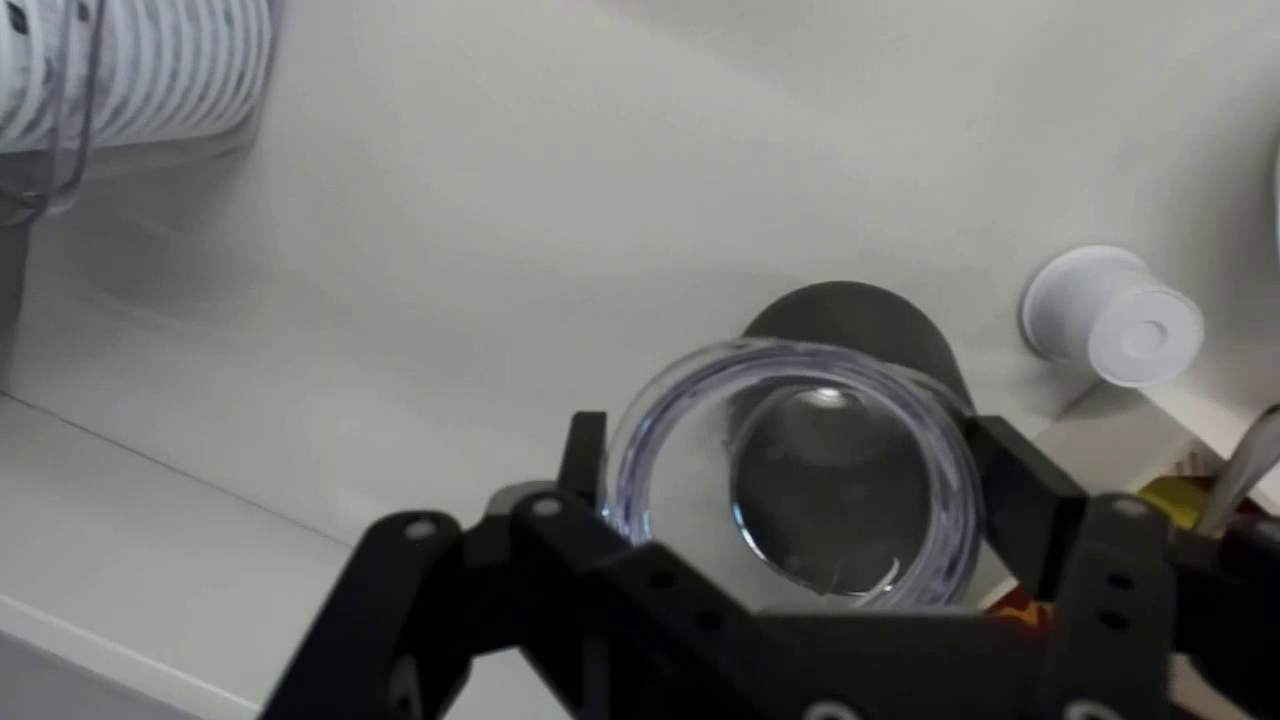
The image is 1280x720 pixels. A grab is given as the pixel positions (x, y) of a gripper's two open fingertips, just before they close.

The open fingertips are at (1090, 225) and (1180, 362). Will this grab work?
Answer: No

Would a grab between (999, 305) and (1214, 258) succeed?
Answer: Yes

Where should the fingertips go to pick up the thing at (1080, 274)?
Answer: [[1036, 377], [1165, 247]]

